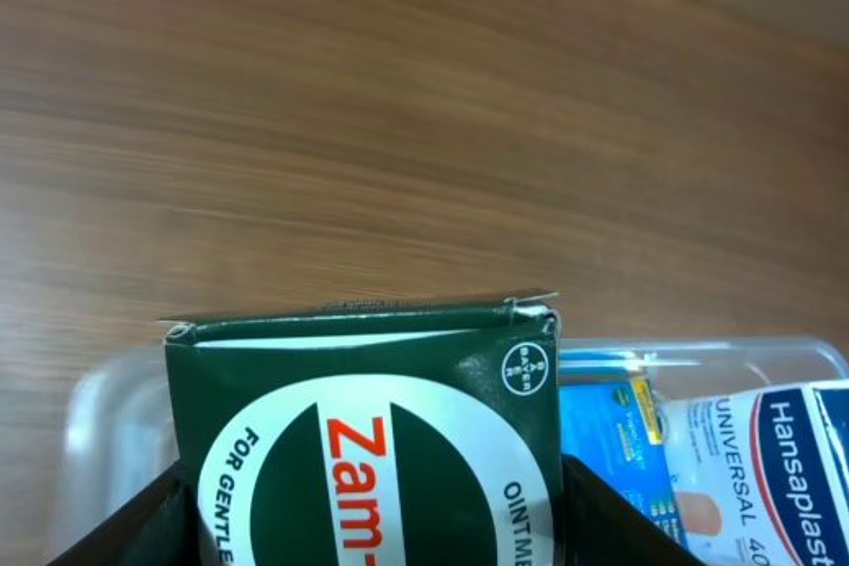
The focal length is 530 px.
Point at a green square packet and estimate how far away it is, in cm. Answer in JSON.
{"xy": [367, 409], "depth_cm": 7.4}
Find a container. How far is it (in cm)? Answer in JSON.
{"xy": [118, 449], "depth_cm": 24.4}
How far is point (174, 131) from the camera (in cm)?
29.9
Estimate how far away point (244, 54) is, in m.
0.326
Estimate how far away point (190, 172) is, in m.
0.294
